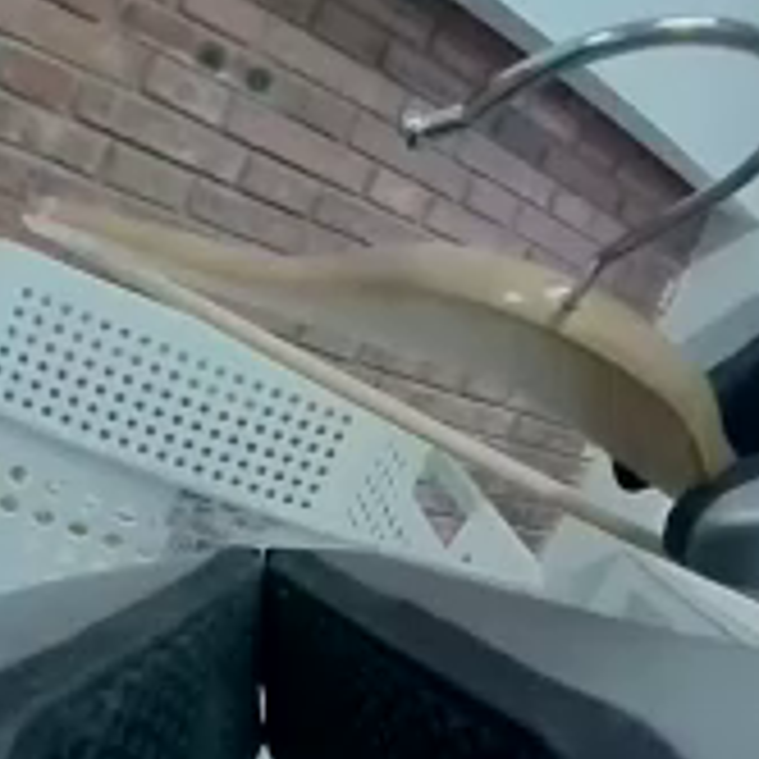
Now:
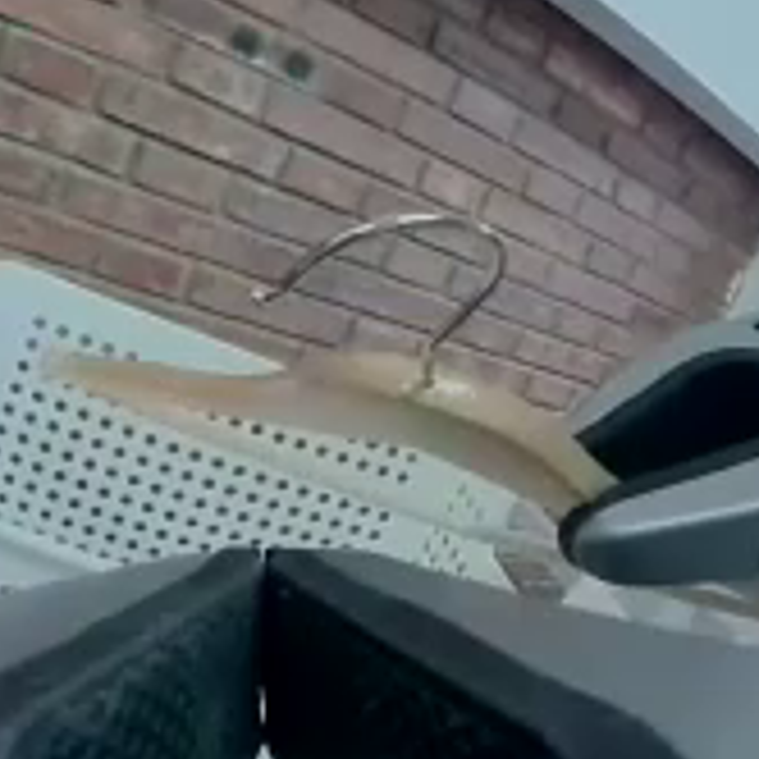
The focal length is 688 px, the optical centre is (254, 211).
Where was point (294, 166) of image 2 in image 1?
[254, 172]
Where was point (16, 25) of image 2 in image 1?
[2, 35]
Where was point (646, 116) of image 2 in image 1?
[582, 134]
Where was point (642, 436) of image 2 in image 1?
moved
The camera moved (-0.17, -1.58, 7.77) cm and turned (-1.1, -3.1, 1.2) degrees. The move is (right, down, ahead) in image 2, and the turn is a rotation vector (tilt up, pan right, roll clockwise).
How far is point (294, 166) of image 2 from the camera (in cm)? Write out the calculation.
In image 1: (254, 172)
Lens distortion: small
Without the rotation = (254, 172) rotated by (1.1, 3.1, -1.2) degrees = (290, 158)
Parallax in y = 158 - 166 = -8 px, too small to triangulate
Estimated depth ≈ 84.8 cm
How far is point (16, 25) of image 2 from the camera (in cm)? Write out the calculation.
In image 1: (2, 35)
Lens distortion: too large to triangulate
Estimated depth ≈ 70.1 cm
